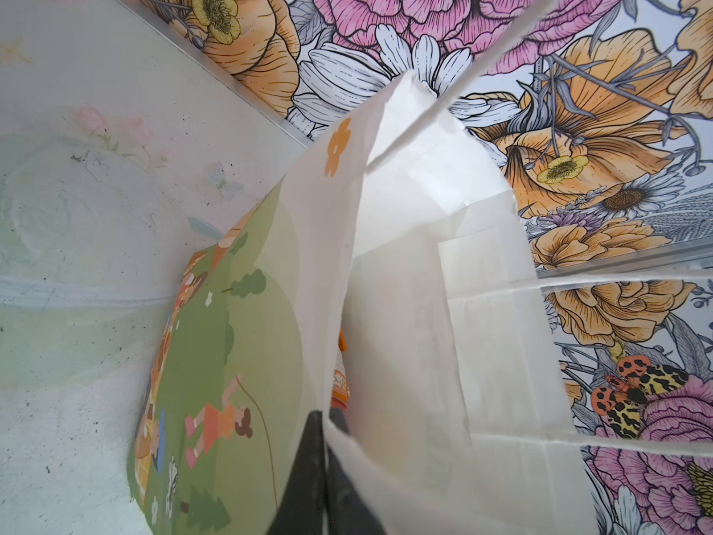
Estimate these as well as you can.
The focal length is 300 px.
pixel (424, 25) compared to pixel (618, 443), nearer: Pixel (424, 25).
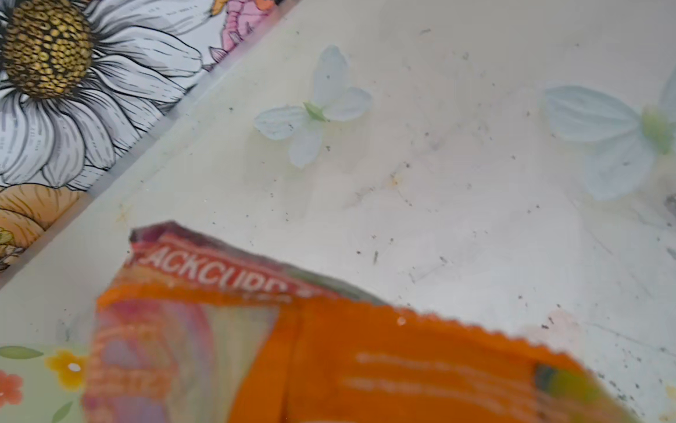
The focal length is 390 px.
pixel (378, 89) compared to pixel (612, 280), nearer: Pixel (612, 280).
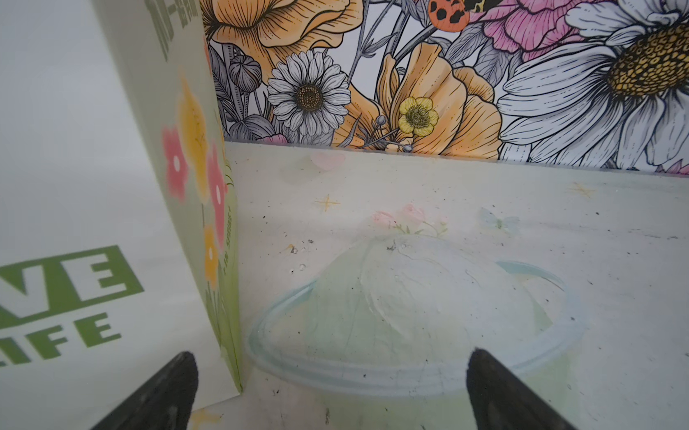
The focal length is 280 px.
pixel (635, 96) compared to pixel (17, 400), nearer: Pixel (17, 400).
